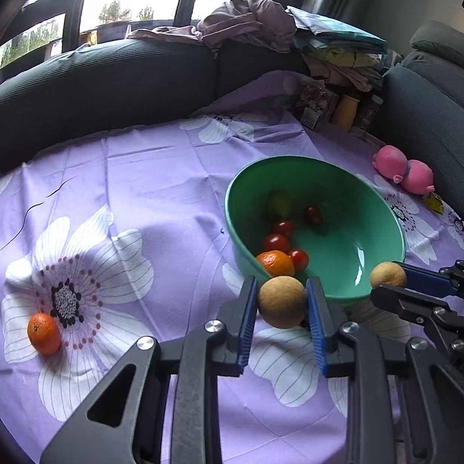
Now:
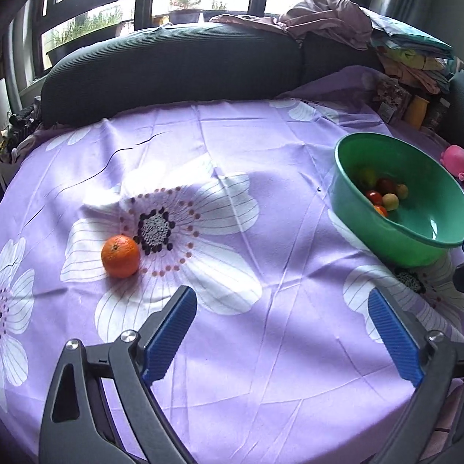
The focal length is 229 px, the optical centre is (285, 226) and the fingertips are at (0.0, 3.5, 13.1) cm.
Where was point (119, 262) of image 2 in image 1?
[42, 342]
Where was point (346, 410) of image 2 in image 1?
out of view
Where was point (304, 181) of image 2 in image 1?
[199, 229]
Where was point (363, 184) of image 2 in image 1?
[273, 216]
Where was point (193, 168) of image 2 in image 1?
[92, 226]
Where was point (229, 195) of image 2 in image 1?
[123, 260]
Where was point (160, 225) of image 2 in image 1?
[69, 297]
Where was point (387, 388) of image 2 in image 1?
[308, 445]
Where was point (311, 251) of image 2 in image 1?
[208, 315]
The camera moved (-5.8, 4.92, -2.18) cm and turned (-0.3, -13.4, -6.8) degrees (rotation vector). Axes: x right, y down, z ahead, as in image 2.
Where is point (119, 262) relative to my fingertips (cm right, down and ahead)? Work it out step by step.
Match in image 1: (42, 342)
Lens distortion: too large to triangulate
Depth by eye ≈ 16.7 cm
Right of the camera ≈ -15.2 cm
Down from the camera ≈ 3.3 cm
Offset = (right, down, depth) - fingertips = (-15.2, 3.3, 16.7) - (0.0, 3.5, 13.1) = (-15.2, -0.2, 3.6) cm
Between the fingers? no
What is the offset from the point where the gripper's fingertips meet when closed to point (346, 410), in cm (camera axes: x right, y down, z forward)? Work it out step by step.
Match in image 1: out of view, so can't triangulate
Depth by eye ≈ 12.6 cm
Right of the camera ≈ 4.6 cm
Down from the camera ≈ 13.8 cm
Offset = (right, down, depth) - fingertips = (4.6, 13.8, 12.6) - (0.0, 3.5, 13.1) = (4.6, 10.3, -0.5) cm
Between the fingers? no
